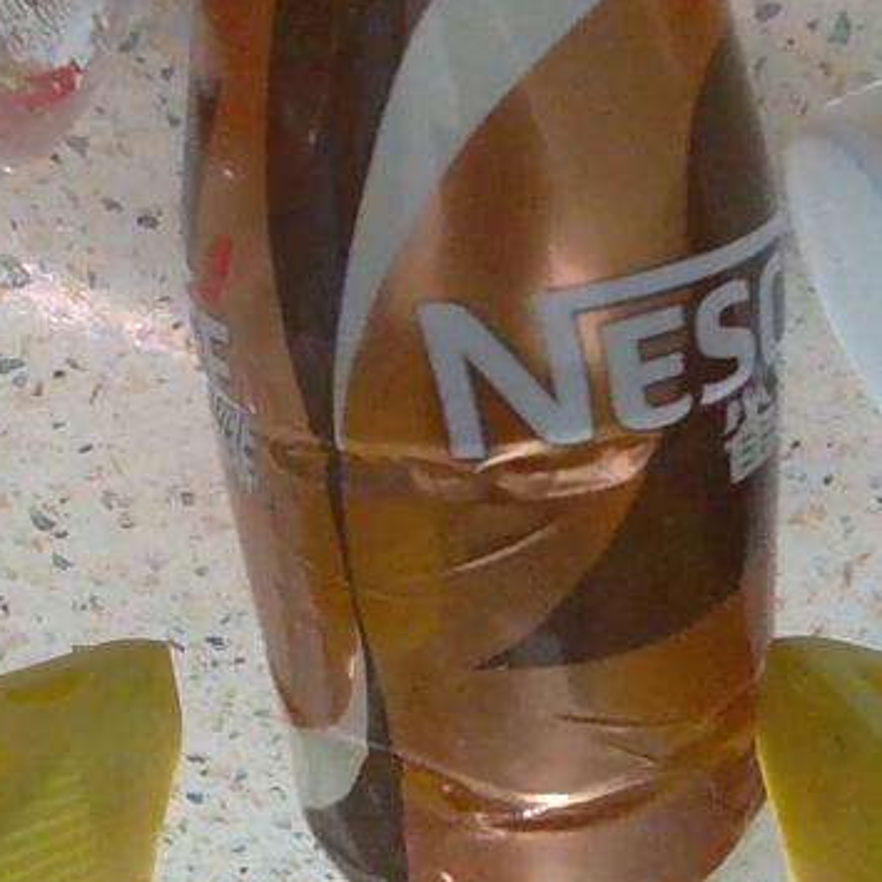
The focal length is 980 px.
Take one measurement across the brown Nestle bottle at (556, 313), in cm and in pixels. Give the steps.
True size: about 4.8 cm
Edge pixels: (195, 313), (781, 313)
Size in pixels = 781 - 195 = 586 px
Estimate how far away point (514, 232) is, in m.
0.068
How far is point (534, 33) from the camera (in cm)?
6.6
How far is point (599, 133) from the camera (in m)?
0.068
